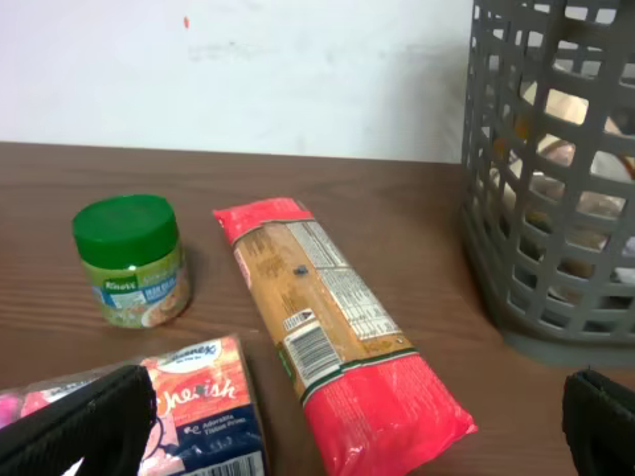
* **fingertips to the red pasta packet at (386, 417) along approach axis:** 100 mm
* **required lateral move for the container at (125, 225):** left
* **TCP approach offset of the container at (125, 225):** 194 mm
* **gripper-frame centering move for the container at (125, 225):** left by 159 mm / down by 47 mm
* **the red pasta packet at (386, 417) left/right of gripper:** right
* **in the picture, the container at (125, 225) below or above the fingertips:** above
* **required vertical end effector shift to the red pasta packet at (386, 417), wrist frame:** down by 122 mm
